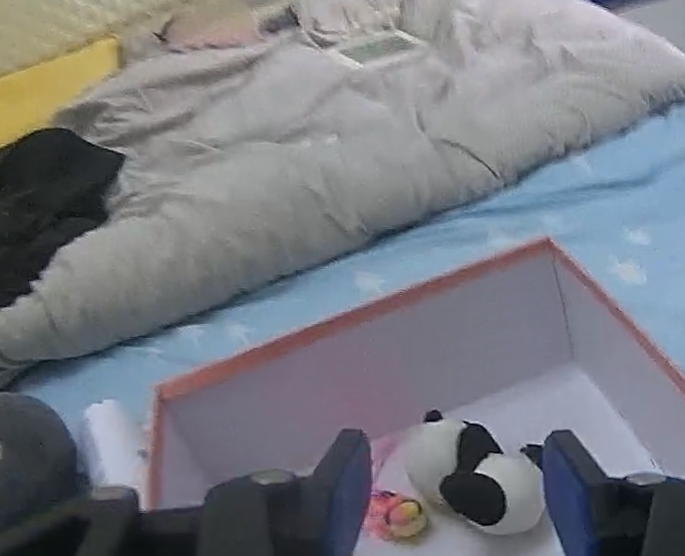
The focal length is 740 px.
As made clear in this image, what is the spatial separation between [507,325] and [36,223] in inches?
25.42

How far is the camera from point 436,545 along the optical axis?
460mm

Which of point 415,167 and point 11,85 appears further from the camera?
point 11,85

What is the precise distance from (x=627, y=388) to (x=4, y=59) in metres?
1.927

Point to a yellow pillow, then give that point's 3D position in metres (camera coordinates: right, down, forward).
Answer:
(15, 114), at (-0.855, -0.412, 1.751)

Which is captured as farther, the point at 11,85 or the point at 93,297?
the point at 11,85

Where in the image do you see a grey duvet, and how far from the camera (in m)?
[324, 143], 0.857 m

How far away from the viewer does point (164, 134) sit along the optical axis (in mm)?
1152

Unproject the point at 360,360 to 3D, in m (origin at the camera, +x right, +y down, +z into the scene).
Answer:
(0.012, 0.059, 0.531)

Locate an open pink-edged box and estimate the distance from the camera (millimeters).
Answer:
(628, 333), 416 millimeters

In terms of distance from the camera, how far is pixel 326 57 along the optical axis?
3.820 ft

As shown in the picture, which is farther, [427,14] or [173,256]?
[427,14]

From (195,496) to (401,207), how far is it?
0.401m

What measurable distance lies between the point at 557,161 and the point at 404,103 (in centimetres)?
25.4

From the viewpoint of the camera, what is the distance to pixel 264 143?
890mm

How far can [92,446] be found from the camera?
58.8 cm

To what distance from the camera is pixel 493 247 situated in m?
0.726

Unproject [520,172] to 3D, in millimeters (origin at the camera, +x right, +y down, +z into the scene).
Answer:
(199, -119, 812)

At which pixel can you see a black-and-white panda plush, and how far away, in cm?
[479, 474], 42.1 cm

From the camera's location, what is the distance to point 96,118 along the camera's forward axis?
1.156 meters

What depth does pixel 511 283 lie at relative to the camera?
521 millimetres
